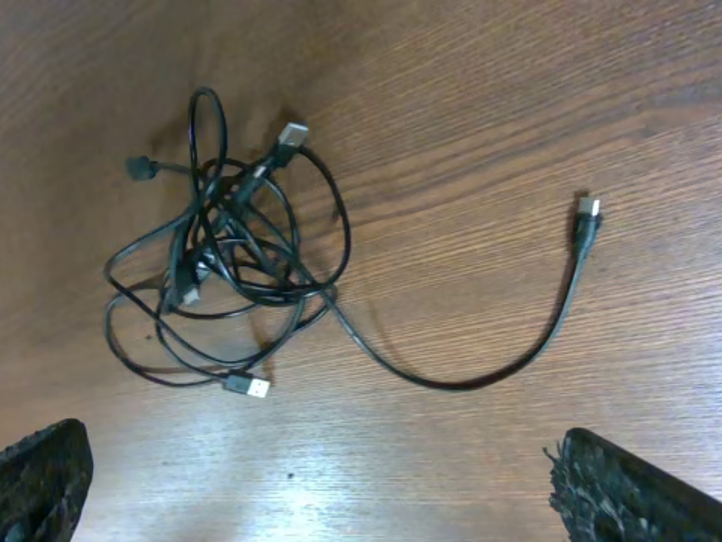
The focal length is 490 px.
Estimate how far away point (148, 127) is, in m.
0.33
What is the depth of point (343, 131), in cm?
26.9
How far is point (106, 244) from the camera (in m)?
0.37
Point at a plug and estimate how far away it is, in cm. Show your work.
Position in the image: (239, 383)
Edges: (226, 379), (268, 388)
Size in the image = sqrt((268 - 226)^2 + (388 - 379)^2) = 43 px
True size ≈ 3.1 cm
Depth = focal length * true size / size in the image = 490 * 3.1 / 43 = 35.3 cm
